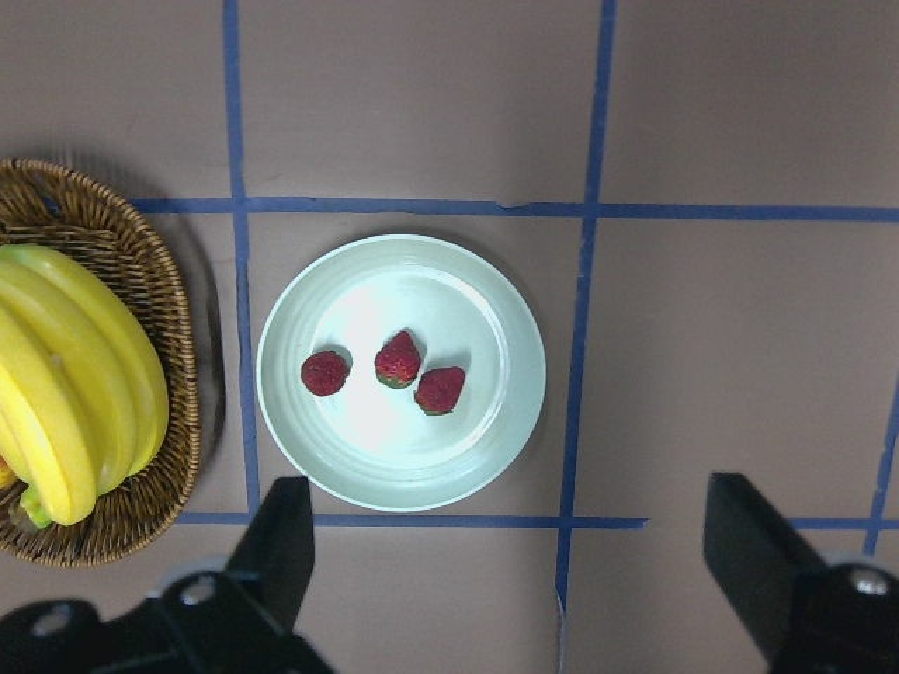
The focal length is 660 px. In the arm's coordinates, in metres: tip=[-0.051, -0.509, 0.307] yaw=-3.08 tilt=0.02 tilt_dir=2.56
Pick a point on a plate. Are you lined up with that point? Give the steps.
Plate: pixel (478, 295)
Spot straight below the gripper: (480, 297)
Error right in the picture: about -0.002 m
Error up in the picture: about 0.001 m
Picture right, in the arm's axes = (cos(yaw), sin(yaw)) = (cos(-3.08), sin(-3.08)) = (-0.998, -0.062)
Picture up, in the arm's axes = (-sin(yaw), cos(yaw)) = (0.062, -0.998)
Move = error right * picture right + error up * picture up = -0.002 * (-0.998, -0.062) + 0.001 * (0.062, -0.998) = (0.002, -0.001) m
Target = tip + move = (-0.051, -0.509) + (0.002, -0.001) = (-0.049, -0.510) m
Distance to move = sqrt(0.002^2 + (-0.001)^2) = 0.002 m
Lined up (within 0.02 m)? 0.002 < 0.02, so yes
